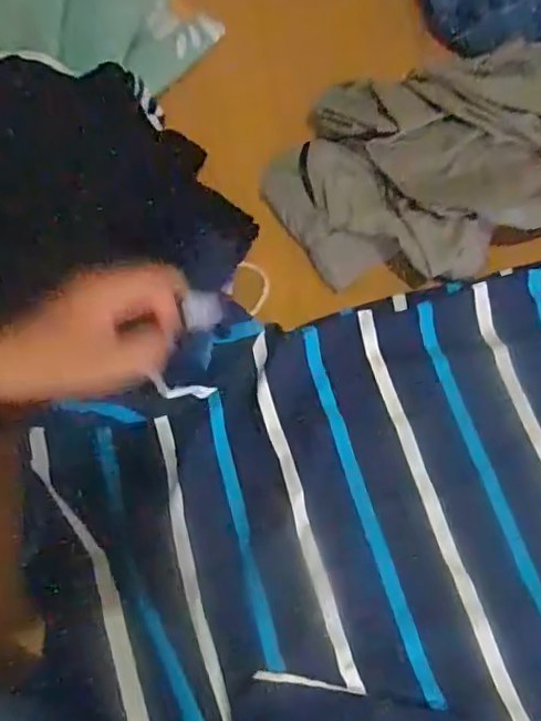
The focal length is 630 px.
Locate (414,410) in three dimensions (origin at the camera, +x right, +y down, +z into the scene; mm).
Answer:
(126, 47, 528)

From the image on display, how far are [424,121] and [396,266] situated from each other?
0.426 feet

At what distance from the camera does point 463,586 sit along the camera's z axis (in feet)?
1.46

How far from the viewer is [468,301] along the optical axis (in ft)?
1.78

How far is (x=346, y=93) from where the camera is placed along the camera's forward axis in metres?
0.63

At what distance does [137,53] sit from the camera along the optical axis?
2.443 feet

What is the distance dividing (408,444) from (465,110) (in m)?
0.30

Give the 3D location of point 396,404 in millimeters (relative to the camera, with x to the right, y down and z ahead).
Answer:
(108, 42, 517)

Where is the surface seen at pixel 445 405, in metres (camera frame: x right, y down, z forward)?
(0.151, 0.043, 0.521)

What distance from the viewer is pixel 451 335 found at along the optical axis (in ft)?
1.80

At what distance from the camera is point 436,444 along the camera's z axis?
0.52 metres

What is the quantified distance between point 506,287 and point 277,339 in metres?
0.20

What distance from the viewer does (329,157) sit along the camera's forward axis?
58.9cm

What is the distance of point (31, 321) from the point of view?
15.78 inches

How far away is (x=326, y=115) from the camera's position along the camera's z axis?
0.63m
